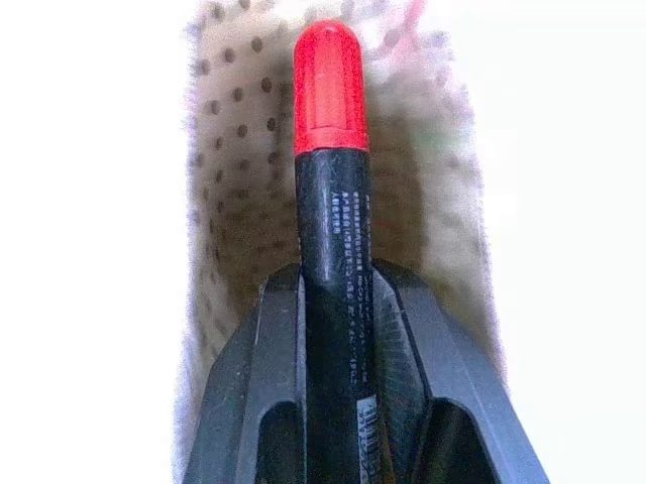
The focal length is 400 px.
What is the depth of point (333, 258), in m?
0.09
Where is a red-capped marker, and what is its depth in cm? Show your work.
Pixel: (330, 91)
Edges: (300, 253), (369, 251)
Size in pixels = √((369 - 300)² + (253 - 251)²) = 69 px
True size ≈ 1.5 cm
Depth = focal length · true size / size in pixels = 400 · 1.5 / 69 = 8.7 cm
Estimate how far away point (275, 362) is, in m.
0.06
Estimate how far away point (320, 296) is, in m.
0.09
